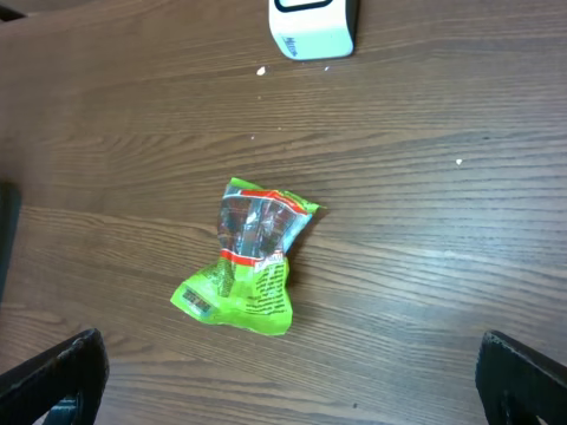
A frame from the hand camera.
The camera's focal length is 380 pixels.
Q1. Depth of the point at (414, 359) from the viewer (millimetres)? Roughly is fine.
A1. Close to 361 mm.

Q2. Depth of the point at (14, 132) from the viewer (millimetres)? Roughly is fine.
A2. Close to 726 mm.

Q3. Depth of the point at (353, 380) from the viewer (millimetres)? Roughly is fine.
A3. Close to 383 mm.

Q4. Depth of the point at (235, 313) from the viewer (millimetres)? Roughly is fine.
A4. Close to 402 mm.

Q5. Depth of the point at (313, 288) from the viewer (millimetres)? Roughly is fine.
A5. Close to 417 mm.

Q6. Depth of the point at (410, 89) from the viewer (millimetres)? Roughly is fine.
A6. Close to 405 mm.

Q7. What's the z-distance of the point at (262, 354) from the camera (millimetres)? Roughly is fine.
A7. 431 mm, roughly.

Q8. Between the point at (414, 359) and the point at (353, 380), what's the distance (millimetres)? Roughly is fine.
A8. 64 mm or so.

